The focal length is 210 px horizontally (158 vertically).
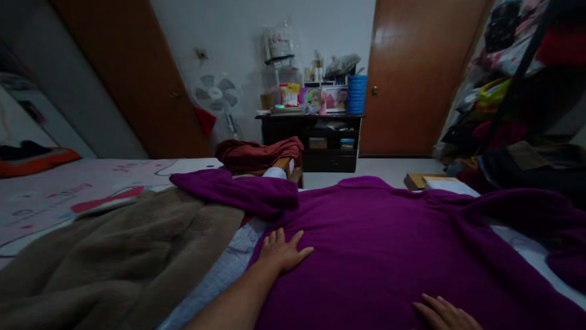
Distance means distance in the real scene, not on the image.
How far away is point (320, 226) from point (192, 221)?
301 millimetres

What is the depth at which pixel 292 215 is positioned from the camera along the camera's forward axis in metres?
0.568

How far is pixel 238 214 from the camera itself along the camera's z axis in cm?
44.1

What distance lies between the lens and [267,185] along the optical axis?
522 mm

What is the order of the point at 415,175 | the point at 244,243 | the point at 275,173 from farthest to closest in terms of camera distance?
1. the point at 415,175
2. the point at 275,173
3. the point at 244,243

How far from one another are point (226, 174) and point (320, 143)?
4.880 feet

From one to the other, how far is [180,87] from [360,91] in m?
1.777

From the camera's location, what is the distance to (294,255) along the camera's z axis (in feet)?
1.357

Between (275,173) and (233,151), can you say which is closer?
(275,173)

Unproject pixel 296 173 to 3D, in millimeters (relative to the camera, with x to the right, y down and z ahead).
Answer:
(25, 68, 1158)

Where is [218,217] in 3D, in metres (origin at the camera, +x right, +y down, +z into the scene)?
(-0.149, 0.144, 0.422)

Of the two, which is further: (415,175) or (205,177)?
(415,175)

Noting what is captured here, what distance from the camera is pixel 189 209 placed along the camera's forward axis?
44.0 cm

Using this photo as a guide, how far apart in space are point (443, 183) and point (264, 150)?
2.359 ft

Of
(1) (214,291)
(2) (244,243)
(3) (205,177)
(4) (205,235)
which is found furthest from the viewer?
(3) (205,177)

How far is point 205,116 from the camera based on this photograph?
246.6 cm

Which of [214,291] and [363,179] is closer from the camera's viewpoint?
[214,291]

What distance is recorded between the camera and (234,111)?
2.260 metres

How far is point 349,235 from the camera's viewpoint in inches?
18.96

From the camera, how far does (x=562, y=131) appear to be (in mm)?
1370

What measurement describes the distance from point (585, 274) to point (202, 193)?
0.766 meters

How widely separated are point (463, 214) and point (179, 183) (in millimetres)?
716

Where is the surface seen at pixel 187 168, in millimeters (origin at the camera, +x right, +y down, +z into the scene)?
(-583, 34, 1254)
